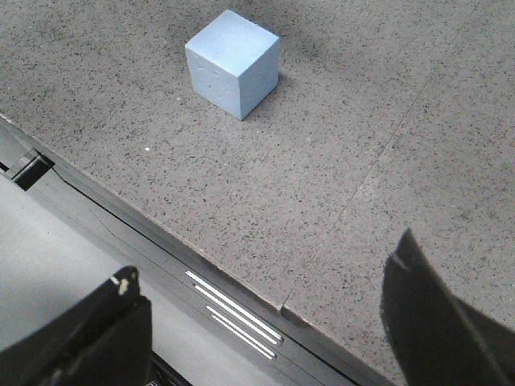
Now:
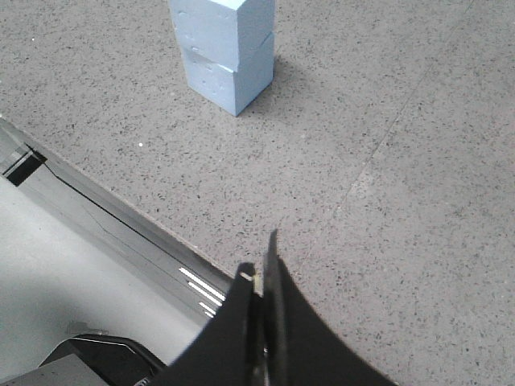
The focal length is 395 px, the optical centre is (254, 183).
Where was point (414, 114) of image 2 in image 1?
[420, 117]
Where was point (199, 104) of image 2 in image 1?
[205, 108]
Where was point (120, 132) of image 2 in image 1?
[127, 137]
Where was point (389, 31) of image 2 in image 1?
[394, 34]
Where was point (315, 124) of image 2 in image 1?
[321, 127]
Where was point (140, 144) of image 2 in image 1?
[147, 148]
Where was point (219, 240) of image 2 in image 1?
[225, 244]
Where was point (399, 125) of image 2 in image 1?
[405, 128]
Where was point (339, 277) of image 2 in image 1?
[345, 281]
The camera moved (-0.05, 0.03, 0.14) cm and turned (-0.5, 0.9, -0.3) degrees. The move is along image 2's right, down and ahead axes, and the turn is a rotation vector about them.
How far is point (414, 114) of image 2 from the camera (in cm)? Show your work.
Same point in image 1: (420, 117)
Lens distortion: small
Without the rotation = (420, 117) rotated by (0.5, -0.9, 0.3) degrees = (413, 115)
Parallax in x = 413 - 414 = -1 px, too small to triangulate
Depth by eye: about 37.6 cm
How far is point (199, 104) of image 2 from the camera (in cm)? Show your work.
Same point in image 1: (205, 108)
Lens distortion: small
Without the rotation = (205, 108) rotated by (0.5, -0.9, 0.3) degrees = (199, 104)
Parallax in x = 199 - 199 = 0 px, too small to triangulate
Depth by eye: about 37.9 cm
